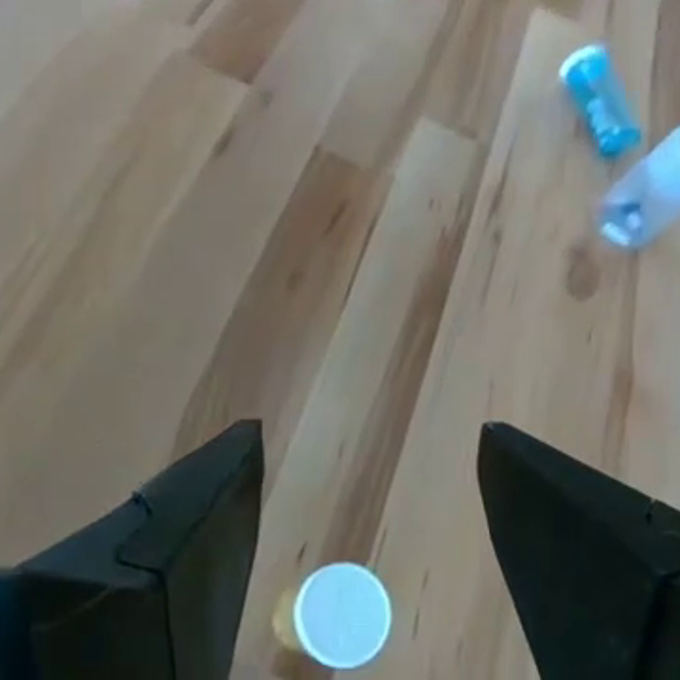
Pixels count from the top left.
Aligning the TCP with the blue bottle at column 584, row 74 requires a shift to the right.
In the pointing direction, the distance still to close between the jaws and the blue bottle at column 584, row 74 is 11.7 inches.
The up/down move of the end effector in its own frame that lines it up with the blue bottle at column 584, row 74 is 3.3 inches up.
